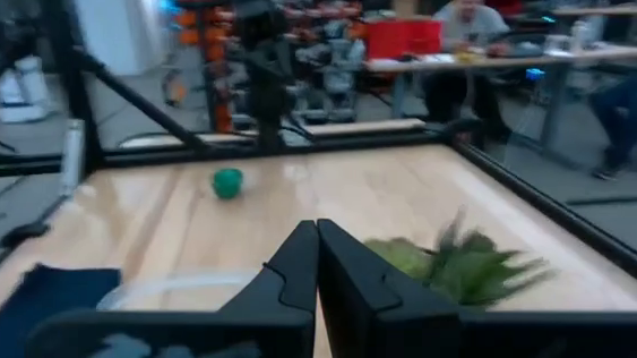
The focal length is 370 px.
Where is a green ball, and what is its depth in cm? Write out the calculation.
Location: (226, 181)
Endpoints: (227, 168), (227, 199)
Apparent size = 199 - 168 = 31 px
Physical size ~ 5.0 cm
Distance from the camera = focal length * physical size / apparent size = 370 * 5.0 / 31 = 59.7 cm
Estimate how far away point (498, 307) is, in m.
0.35
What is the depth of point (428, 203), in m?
0.53
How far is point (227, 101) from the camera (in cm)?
54.1
